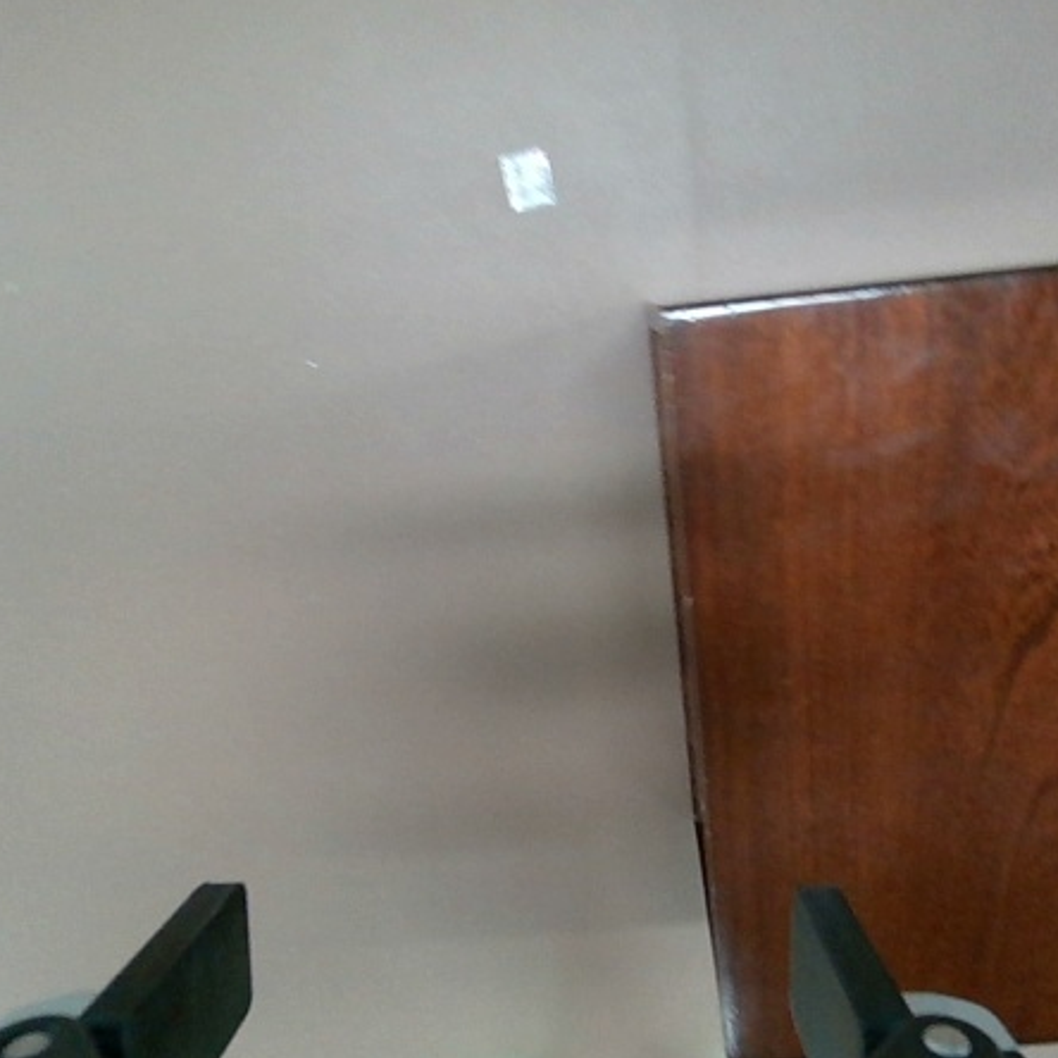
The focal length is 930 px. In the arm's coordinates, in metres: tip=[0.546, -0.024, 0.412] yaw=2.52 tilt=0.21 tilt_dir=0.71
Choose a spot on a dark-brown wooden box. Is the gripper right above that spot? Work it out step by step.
Dark-brown wooden box: at (1004, 546)
Spot straight below the gripper: (595, 464)
Error right in the image ~ 0.166 m
Error up in the image ~ 0.006 m, ignoring height (the point only appears below the landing spot because of the viewpoint)
Image right, in the arm's axes = (cos(yaw), sin(yaw)) = (cos(2.52), sin(2.52)) = (-0.813, 0.582)
Image up, in the arm's axes = (-sin(yaw), cos(yaw)) = (-0.582, -0.813)
Move = error right * image right + error up * image up = 0.166 * (-0.813, 0.582) + 0.006 * (-0.582, -0.813) = (-0.138, 0.092) m
New position = tip + move = (0.546, -0.024) + (-0.138, 0.092) = (0.408, 0.068) m
Length of the move = sqrt((-0.138)**2 + 0.092**2) = 0.166 m
Lined up (within 0.02 m)? 0.166 >= 0.02, so no
